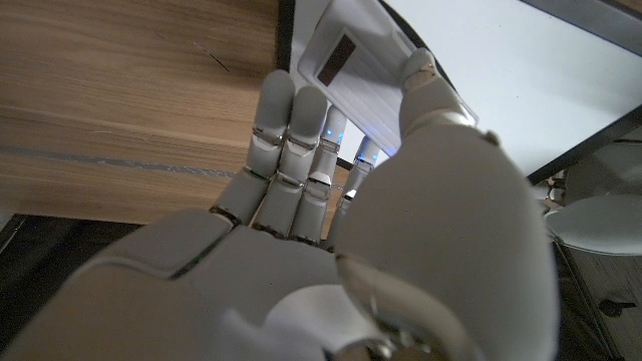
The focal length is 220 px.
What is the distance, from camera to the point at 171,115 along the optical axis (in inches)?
11.36

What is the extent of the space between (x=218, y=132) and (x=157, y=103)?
72 mm

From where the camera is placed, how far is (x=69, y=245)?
514mm

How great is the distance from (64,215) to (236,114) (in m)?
0.558

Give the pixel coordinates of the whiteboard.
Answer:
(547,95)

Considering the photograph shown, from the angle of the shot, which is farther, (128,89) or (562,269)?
(562,269)

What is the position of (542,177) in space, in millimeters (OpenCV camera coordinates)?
(251, -11, 256)

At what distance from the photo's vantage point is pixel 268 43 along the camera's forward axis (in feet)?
0.718

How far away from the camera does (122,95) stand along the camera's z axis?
0.266 metres

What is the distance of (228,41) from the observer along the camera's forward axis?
21.7 centimetres

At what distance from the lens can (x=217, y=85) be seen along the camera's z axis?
0.255 m

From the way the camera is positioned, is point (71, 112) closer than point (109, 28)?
No

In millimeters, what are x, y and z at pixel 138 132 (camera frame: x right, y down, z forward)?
(-261, -72, 313)

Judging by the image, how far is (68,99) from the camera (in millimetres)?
270

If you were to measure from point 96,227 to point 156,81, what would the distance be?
512 mm

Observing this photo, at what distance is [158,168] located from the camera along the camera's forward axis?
377 millimetres

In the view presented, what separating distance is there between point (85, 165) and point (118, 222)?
231mm

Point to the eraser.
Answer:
[353,68]

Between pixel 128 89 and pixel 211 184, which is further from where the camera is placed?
pixel 211 184
